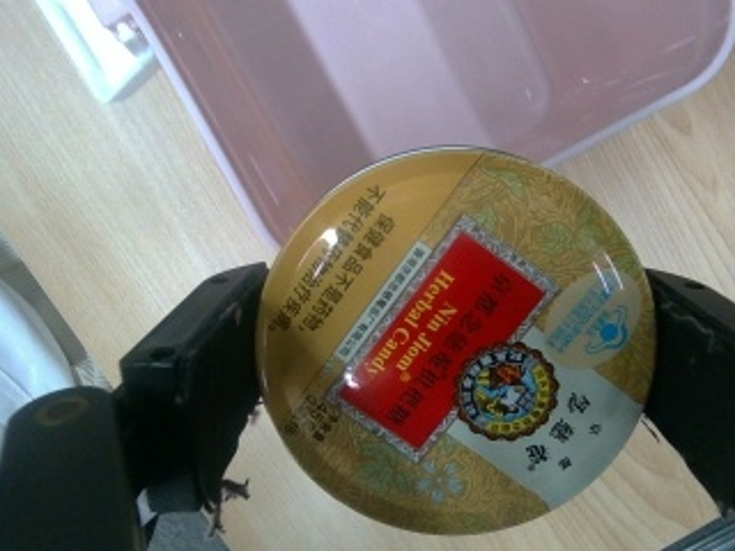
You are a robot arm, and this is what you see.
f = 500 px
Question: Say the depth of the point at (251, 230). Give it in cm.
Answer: ~27.4 cm

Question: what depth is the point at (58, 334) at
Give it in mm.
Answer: ~329 mm

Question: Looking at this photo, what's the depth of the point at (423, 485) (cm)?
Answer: ~8.4 cm

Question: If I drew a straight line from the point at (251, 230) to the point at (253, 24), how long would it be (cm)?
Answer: ~10.5 cm

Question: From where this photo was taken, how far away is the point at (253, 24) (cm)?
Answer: ~25.5 cm

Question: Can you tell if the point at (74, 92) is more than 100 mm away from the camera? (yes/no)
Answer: yes

